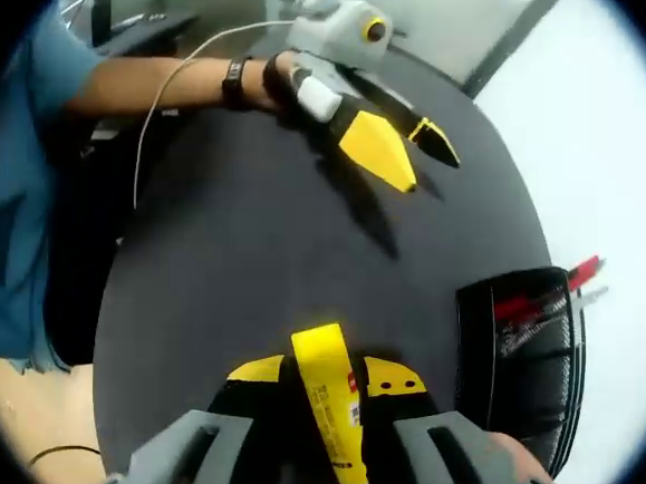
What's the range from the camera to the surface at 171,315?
12.2 centimetres.

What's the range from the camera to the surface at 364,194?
21.2 centimetres.

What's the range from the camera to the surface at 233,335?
13.0 centimetres.

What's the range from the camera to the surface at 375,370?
8.8 centimetres.

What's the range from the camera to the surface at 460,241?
23.3 centimetres.

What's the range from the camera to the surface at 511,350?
16.3 centimetres.

